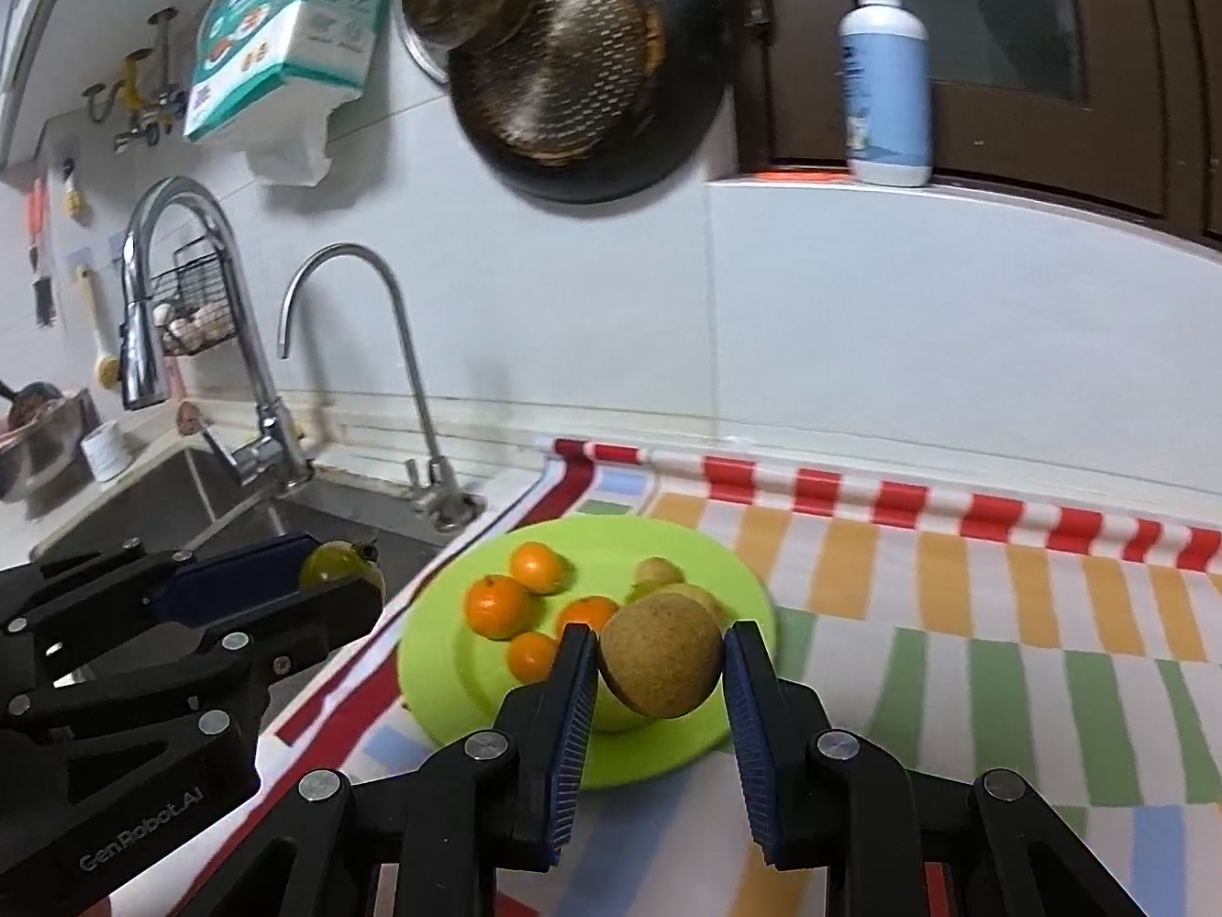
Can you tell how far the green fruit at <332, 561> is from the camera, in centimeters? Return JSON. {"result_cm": 14.8}
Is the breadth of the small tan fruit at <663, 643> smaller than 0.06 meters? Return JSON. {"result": true}
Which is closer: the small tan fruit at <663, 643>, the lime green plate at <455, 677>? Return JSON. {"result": "small tan fruit"}
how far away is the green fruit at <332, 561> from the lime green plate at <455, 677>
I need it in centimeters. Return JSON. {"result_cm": 16.8}
